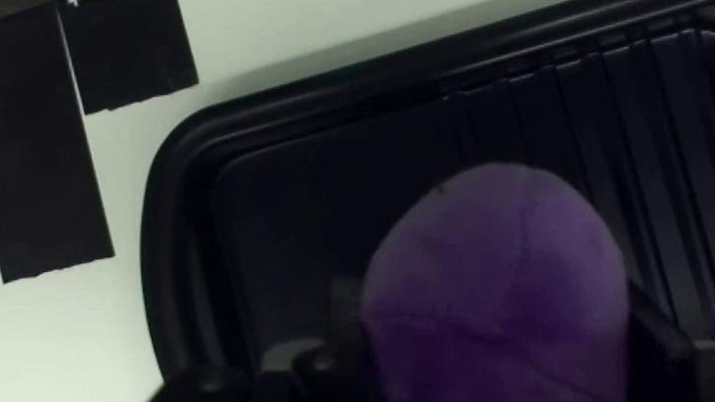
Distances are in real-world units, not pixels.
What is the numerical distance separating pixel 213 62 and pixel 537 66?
4.96 inches

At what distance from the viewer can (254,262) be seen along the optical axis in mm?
282

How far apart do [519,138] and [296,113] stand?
0.084 meters

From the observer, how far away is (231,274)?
0.283m

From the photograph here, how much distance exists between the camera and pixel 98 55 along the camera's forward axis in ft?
0.969

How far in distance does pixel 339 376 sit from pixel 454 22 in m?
0.192

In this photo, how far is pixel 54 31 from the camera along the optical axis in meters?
0.298

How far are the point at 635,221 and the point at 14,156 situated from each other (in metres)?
0.248

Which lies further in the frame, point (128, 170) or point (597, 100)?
point (128, 170)

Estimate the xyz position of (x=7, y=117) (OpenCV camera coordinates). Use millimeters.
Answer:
(-146, -35, 298)

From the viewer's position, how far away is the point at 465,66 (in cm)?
25.6

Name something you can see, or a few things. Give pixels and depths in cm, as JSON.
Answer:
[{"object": "purple fruit", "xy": [494, 294], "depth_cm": 14.2}]

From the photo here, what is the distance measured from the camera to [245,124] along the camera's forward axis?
260 millimetres

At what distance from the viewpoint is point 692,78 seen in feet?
0.866

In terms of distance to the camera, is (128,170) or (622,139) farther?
(128,170)

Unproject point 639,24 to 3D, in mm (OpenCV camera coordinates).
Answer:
(97, -61, 253)

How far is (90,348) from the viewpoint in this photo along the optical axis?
0.951 feet

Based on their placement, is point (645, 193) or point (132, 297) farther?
point (132, 297)
